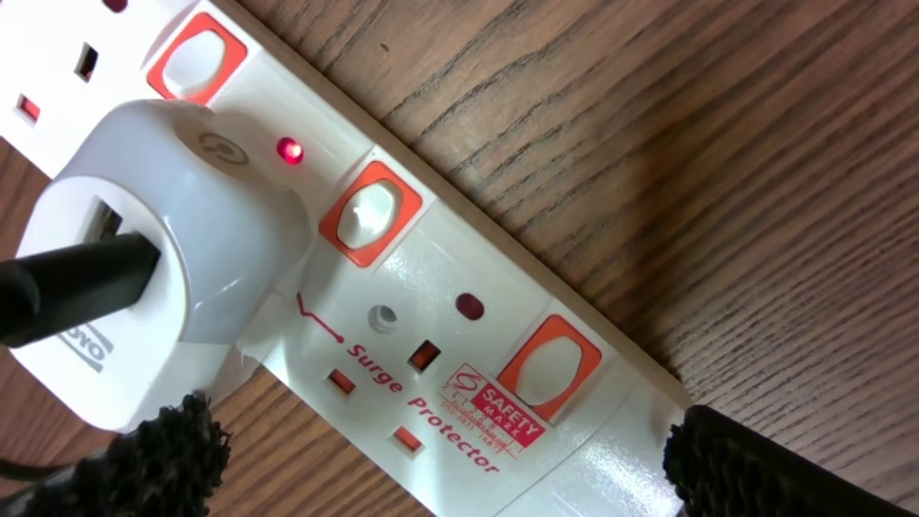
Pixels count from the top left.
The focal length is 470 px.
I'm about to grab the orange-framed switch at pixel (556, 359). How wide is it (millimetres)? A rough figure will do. I'd put it at 20 mm.
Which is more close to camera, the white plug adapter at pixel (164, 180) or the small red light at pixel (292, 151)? The white plug adapter is nearer.
